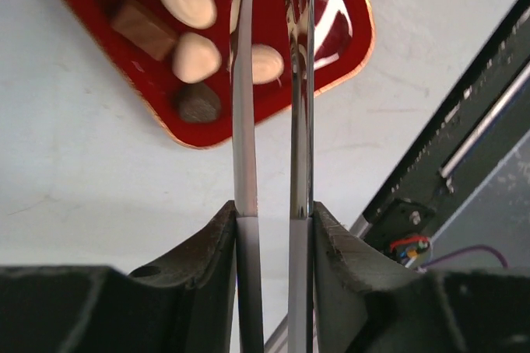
(1) is a 8.9 mm opening between the fingers too small for the brown block at pixel <137, 24>? Answer yes or no.
Solution: Yes.
(2) The camera is staying still. Which way should the brown block at pixel <137, 24> move so it's centred from side to side in the photo?
Solution: right
